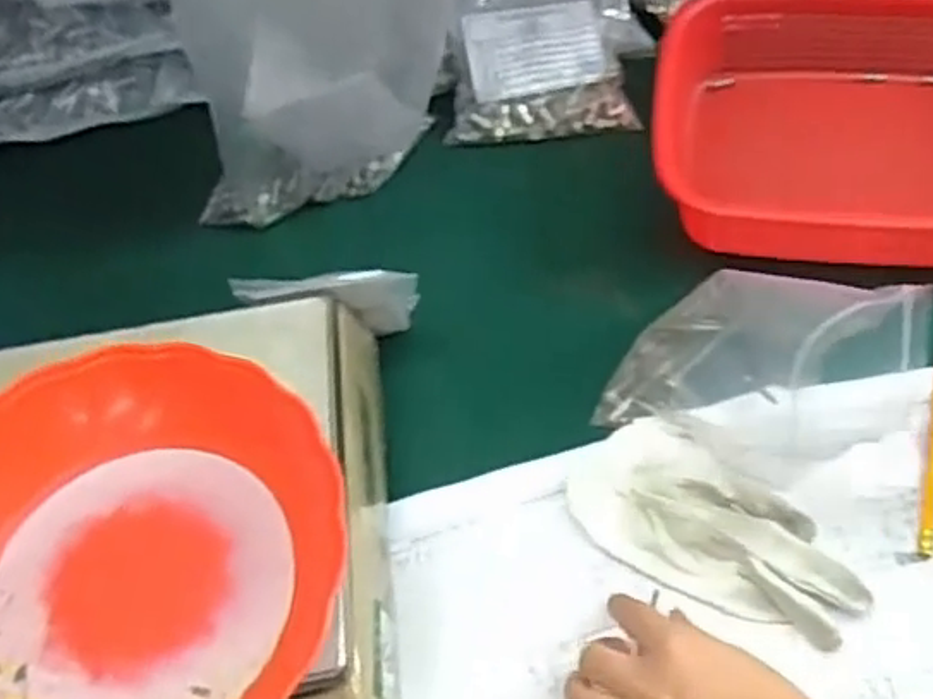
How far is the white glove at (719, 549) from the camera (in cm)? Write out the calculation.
Edge pixels: (577, 468), (841, 643)
True size ≈ 18.1 cm
Size in the image = sqrt((841 - 577)^2 + (643 - 468)^2) = 317 px
Focal length ≈ 980 px
Distance from the camera = focal length * true size / size in the image = 980 * 18.1 / 317 = 56.0 cm
